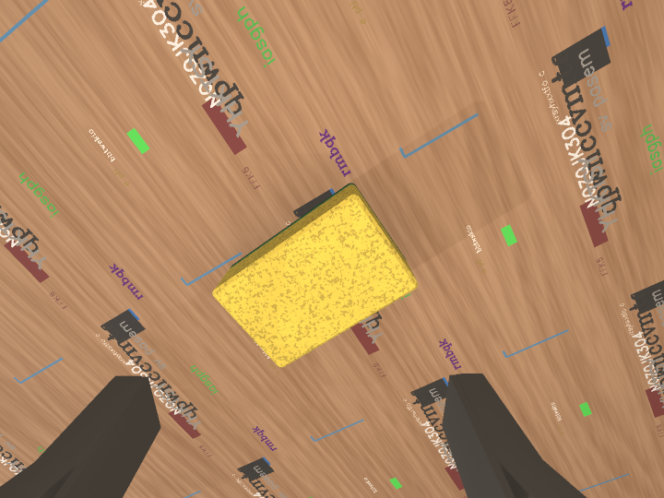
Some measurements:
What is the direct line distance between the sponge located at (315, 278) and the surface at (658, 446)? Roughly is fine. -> About 31cm, straight-line.
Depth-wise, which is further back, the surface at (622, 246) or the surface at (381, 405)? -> The surface at (381, 405) is further.
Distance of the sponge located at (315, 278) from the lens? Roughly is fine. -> 18cm from the camera.
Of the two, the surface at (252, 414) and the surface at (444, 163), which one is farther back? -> The more distant is the surface at (252, 414).
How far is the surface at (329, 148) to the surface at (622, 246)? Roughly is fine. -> approx 19cm
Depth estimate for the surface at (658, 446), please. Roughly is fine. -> The camera is 27cm from the surface at (658, 446).
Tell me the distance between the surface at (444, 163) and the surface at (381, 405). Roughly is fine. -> Roughly 18cm in a straight line.
